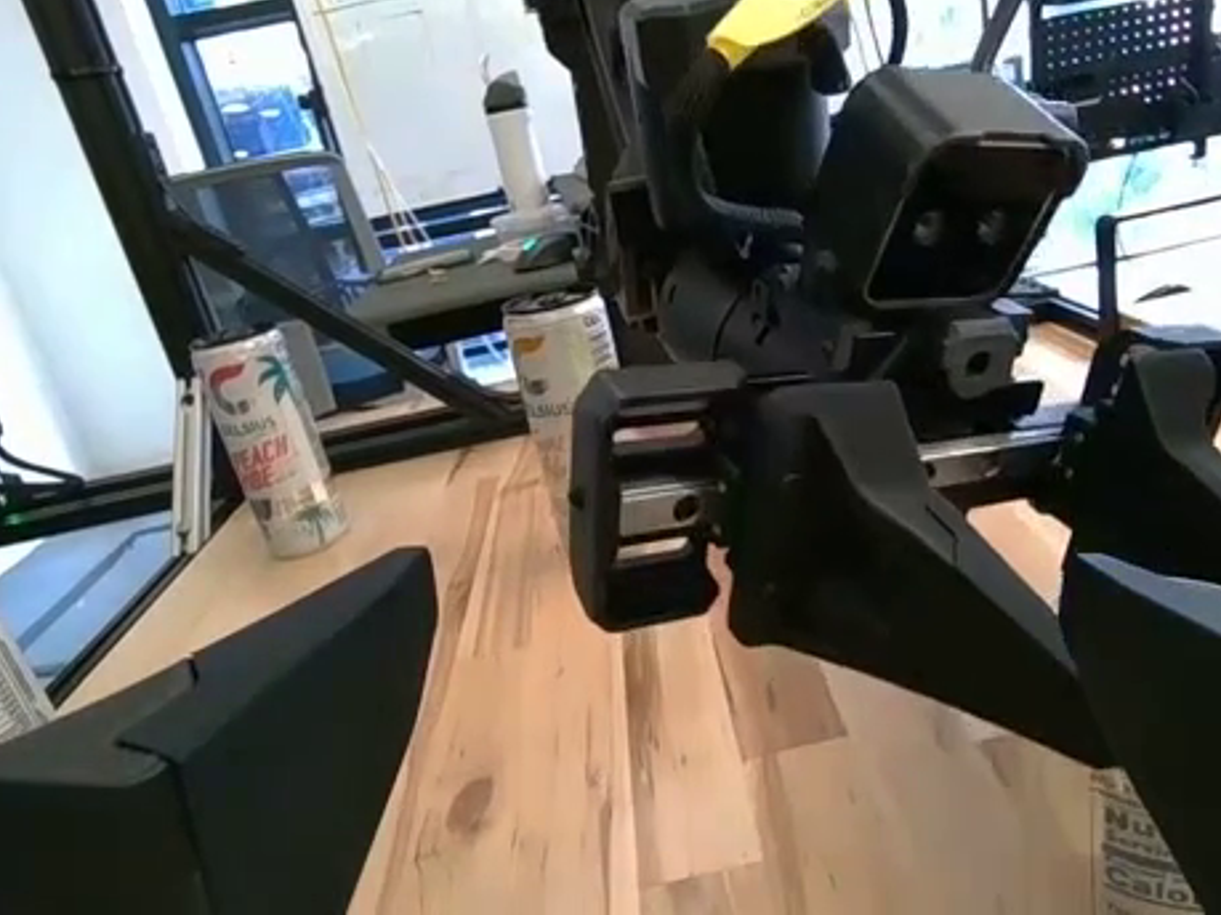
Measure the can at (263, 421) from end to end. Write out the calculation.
Actual size ≈ 15.8 cm
Endpoints: (232, 334), (311, 552)
Size in pixels = √((311 − 232)² + (552 − 334)²) = 232 px
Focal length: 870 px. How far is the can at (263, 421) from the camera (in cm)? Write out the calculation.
Distance from the camera = focal length × actual size ÷ size in pixels = 870 × 15.8 ÷ 232 = 59.2 cm
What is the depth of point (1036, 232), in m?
0.21
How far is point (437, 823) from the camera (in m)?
0.34
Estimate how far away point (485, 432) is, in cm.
77.4
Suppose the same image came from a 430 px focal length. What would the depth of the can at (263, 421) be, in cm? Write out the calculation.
Distance from the camera = focal length × actual size ÷ size in pixels = 430 × 15.8 ÷ 232 = 29.3 cm
